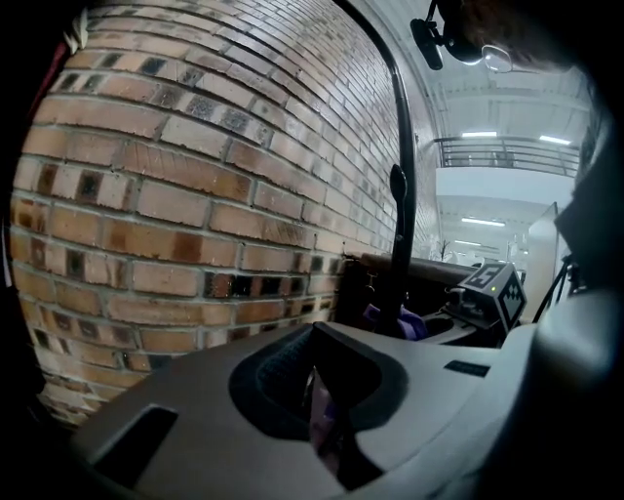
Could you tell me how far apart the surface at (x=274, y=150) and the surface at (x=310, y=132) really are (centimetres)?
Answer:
Straight line: 12.9 centimetres.
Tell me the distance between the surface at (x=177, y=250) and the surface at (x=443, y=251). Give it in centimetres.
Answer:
I'd say 414.5 centimetres.
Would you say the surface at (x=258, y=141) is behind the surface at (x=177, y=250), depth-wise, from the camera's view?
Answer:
Yes
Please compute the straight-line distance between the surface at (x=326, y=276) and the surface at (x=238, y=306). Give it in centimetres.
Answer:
25.5 centimetres or so.
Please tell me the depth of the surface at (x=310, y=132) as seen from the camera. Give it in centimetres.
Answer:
31.9 centimetres from the camera.
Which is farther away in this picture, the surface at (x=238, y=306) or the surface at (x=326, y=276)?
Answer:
The surface at (x=326, y=276), I'd say.
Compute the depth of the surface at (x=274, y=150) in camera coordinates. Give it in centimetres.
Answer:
Maybe 27.1 centimetres.
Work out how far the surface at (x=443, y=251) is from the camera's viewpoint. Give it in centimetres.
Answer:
Somewhere near 278.3 centimetres.
